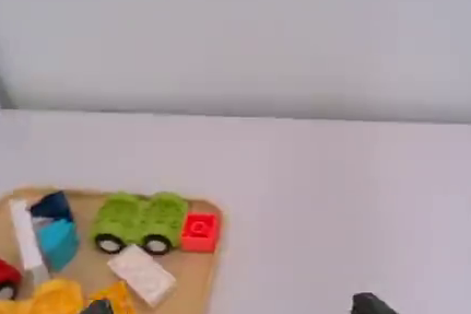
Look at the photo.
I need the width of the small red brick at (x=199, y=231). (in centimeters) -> 3.7 cm
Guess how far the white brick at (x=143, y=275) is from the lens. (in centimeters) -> 38.8 cm
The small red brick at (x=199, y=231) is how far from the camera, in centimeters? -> 42.0 cm
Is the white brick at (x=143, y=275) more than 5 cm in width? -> No
